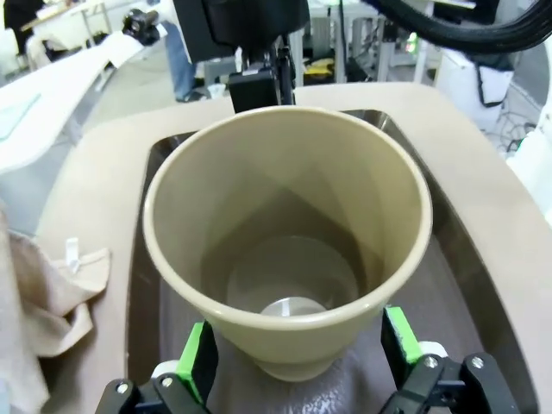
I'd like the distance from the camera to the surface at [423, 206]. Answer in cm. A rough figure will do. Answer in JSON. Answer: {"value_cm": 9}
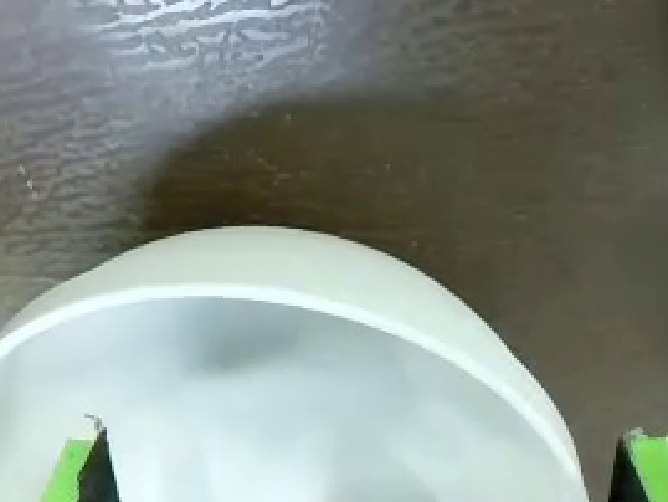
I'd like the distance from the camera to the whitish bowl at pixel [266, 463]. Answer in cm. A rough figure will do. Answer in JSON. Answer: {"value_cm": 20}
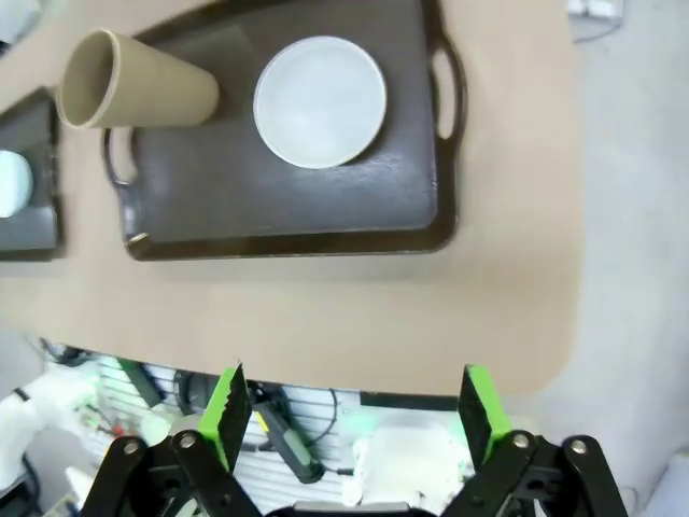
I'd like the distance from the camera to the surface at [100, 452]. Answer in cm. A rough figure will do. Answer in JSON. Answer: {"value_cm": 84}
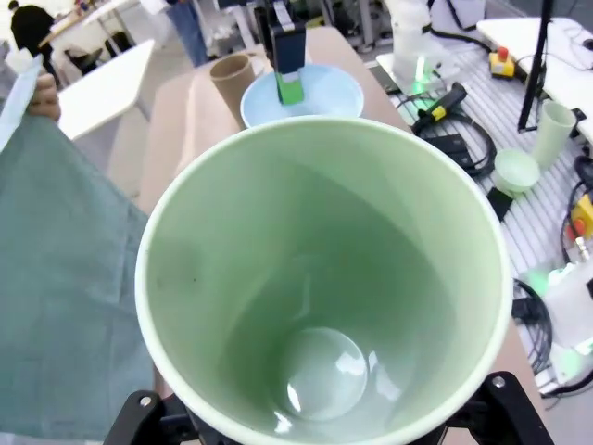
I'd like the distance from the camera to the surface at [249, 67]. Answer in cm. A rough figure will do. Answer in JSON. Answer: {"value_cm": 59}
